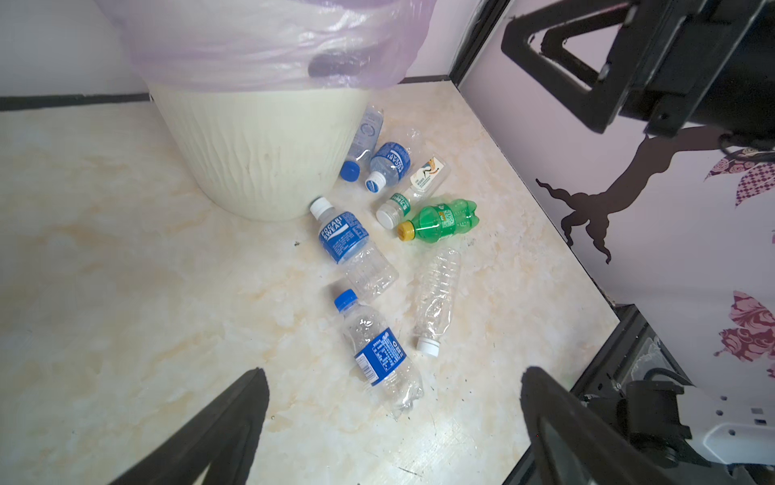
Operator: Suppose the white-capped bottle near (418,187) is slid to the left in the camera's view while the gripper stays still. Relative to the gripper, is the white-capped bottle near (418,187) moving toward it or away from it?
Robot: Toward it.
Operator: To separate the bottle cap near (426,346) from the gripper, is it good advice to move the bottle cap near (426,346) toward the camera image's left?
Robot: No.
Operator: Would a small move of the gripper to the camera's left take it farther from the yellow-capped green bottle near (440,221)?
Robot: Yes.
